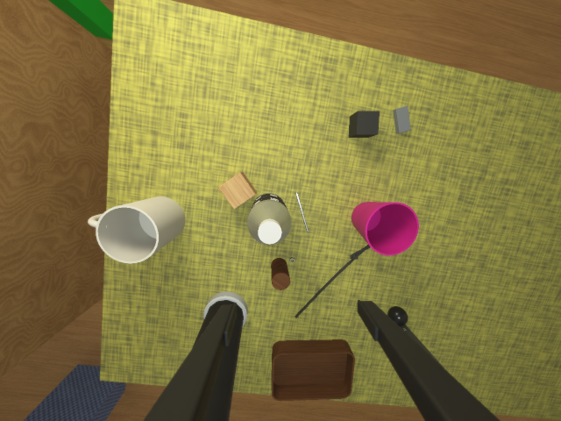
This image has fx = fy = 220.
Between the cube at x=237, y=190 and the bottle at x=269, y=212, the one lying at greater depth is the cube.
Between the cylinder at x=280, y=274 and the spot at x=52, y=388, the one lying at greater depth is the spot at x=52, y=388.
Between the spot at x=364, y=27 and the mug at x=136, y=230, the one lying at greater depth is the spot at x=364, y=27.
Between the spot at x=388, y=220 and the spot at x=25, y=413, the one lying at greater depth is the spot at x=25, y=413.
